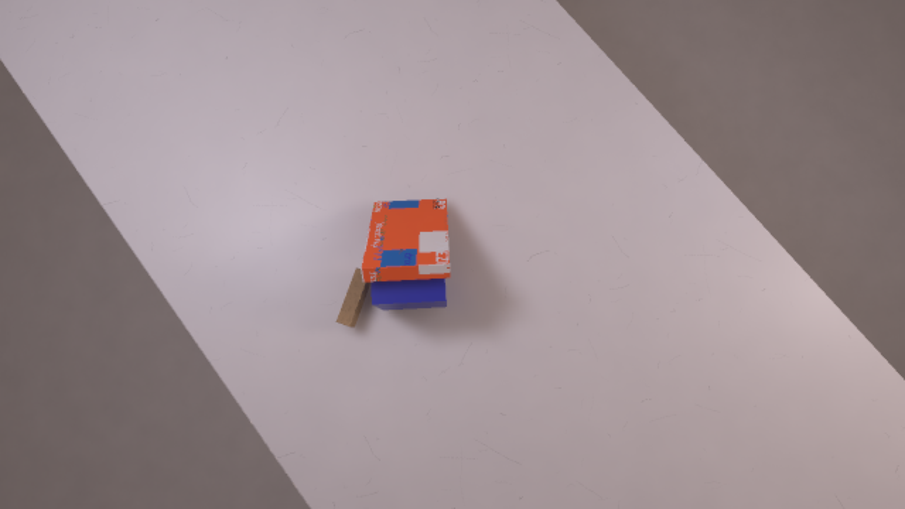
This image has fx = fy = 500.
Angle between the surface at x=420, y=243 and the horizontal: 46°
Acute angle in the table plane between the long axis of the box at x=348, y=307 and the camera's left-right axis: 71°
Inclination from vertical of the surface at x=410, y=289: 90°
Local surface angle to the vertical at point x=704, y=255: 90°
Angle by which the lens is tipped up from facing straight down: 10°
